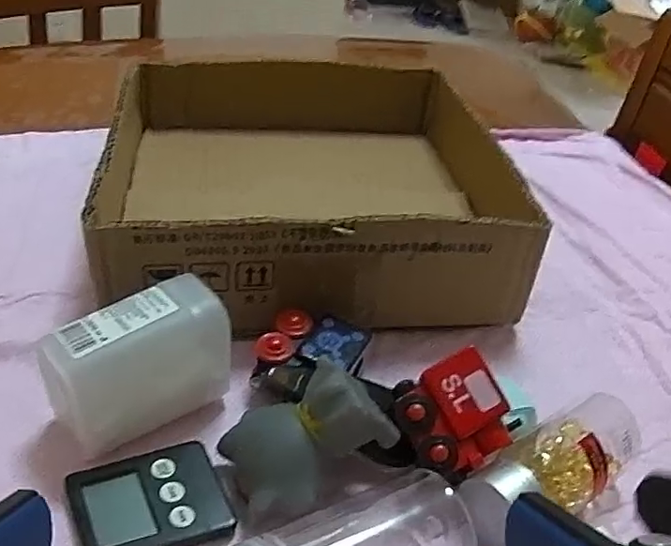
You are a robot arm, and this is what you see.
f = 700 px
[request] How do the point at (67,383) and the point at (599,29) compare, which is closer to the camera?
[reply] The point at (67,383)
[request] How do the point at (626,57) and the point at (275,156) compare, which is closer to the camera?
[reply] The point at (275,156)
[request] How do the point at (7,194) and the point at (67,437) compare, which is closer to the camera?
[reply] The point at (67,437)
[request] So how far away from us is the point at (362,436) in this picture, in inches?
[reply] 11.4 inches
